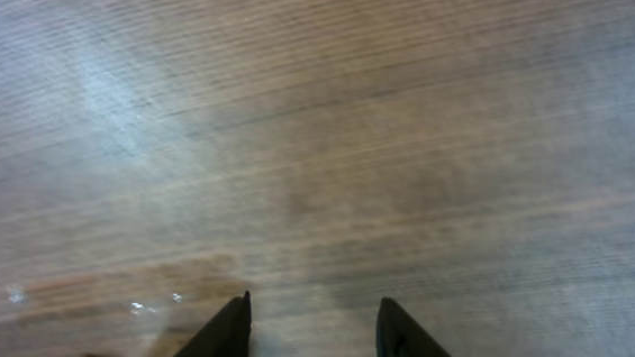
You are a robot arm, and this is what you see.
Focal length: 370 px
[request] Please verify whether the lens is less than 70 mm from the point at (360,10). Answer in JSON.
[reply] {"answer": false}
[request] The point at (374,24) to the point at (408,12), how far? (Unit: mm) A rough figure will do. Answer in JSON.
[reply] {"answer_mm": 10}
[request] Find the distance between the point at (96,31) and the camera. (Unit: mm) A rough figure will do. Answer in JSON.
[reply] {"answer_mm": 114}
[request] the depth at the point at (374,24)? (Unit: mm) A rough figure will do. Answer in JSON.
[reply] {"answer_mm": 107}
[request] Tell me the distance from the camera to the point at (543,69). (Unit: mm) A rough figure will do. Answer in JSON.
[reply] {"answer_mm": 106}
